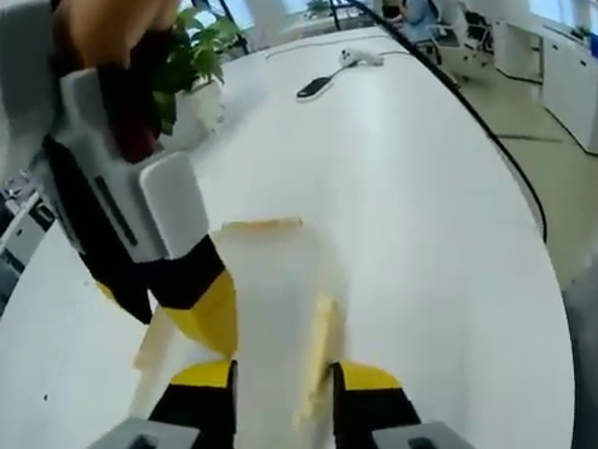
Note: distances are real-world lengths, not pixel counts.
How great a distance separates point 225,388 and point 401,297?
0.522 feet

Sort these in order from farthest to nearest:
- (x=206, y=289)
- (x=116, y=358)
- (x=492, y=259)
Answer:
1. (x=116, y=358)
2. (x=492, y=259)
3. (x=206, y=289)

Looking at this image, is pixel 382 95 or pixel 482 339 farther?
pixel 382 95

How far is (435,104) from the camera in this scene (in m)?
0.38

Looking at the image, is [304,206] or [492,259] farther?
[304,206]

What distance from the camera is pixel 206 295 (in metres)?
0.10

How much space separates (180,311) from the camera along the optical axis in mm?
94

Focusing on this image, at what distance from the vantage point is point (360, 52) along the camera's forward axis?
0.60 m

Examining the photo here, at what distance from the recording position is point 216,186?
1.254 feet

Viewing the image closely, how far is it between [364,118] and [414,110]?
0.09 m

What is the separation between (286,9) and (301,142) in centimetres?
449.4

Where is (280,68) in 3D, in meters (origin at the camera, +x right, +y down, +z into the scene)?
(-0.061, -0.545, 0.820)

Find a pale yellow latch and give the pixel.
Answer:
(320,349)

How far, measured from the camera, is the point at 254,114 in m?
0.55

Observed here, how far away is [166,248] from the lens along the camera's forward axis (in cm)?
7.8

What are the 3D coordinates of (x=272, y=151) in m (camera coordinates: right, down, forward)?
(-0.041, -0.114, 0.405)

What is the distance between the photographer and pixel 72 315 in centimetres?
29.0

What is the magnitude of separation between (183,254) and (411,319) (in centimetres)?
16.7
